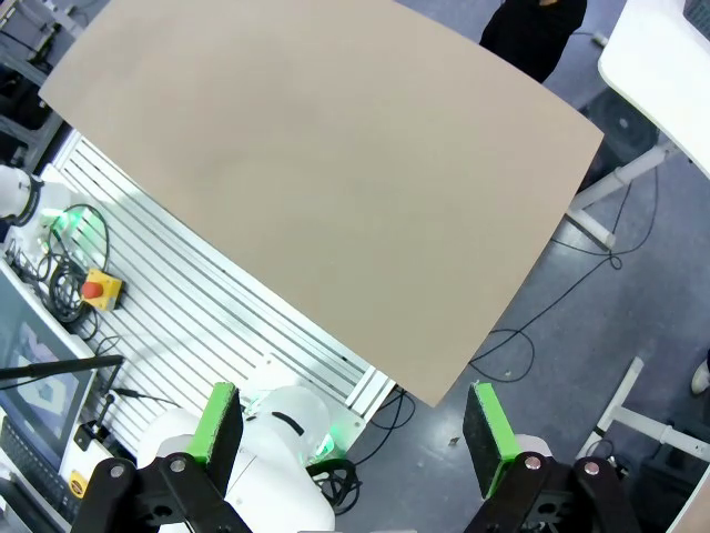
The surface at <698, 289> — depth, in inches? 55.7
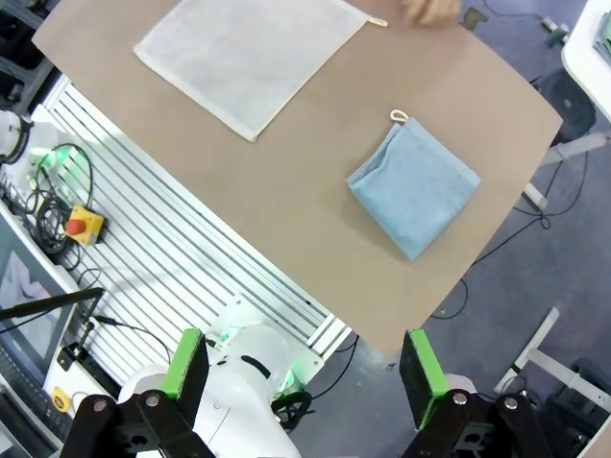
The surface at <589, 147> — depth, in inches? 31.6
